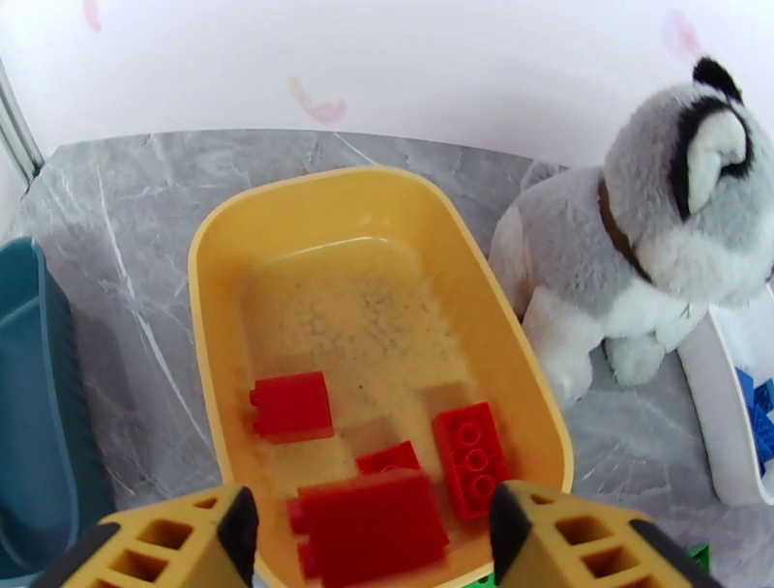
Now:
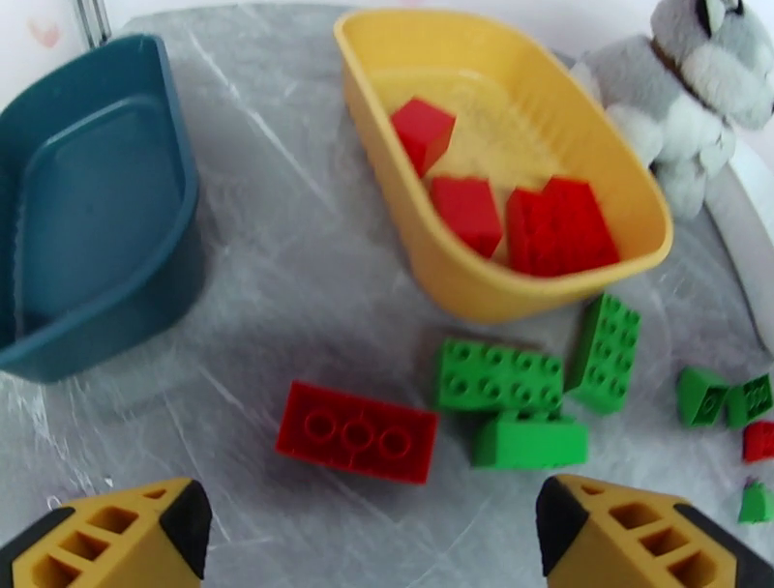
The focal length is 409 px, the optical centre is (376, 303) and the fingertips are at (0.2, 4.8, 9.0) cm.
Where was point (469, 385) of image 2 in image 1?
out of view
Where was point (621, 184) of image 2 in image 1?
[526, 410]
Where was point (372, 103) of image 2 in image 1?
[204, 387]
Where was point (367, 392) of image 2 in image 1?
out of view
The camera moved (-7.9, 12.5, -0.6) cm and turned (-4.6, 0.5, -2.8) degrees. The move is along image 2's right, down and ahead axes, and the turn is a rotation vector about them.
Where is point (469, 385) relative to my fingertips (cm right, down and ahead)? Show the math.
In image 1: out of view, so can't triangulate
Depth by eye ≈ 17.4 cm
Right of the camera ≈ 4.1 cm
Down from the camera ≈ 3.6 cm
From the fingertips = (right, down, depth) − fingertips = (4.1, 3.6, 17.4) − (0.2, 4.8, 9.0) = (3.9, -1.2, 8.4) cm
Between the fingers? no
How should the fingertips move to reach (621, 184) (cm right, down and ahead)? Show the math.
In image 1: (526, 410)
Lens distortion: too large to triangulate
Depth by eye ≈ 21.6 cm
Right of the camera ≈ 15.8 cm
Down from the camera ≈ -7.6 cm
From the fingertips = (right, down, depth) − fingertips = (15.8, -7.6, 21.6) − (0.2, 4.8, 9.0) = (15.6, -12.4, 12.6) cm
Between the fingers? no
